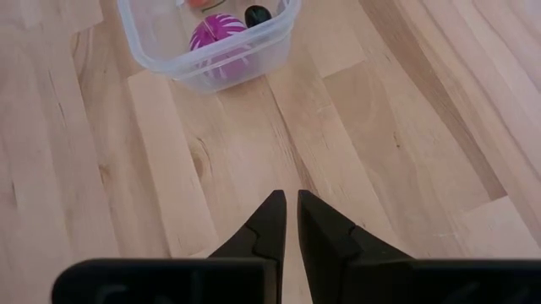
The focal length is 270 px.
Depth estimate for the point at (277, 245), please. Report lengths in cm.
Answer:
approximately 6.4 cm
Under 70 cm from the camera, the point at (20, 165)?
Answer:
yes
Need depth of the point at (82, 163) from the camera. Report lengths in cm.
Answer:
approximately 27.3 cm
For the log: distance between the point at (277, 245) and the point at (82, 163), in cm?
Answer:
approximately 28.2 cm
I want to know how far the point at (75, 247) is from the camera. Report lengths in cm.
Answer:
approximately 25.7 cm
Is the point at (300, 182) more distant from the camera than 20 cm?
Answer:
yes
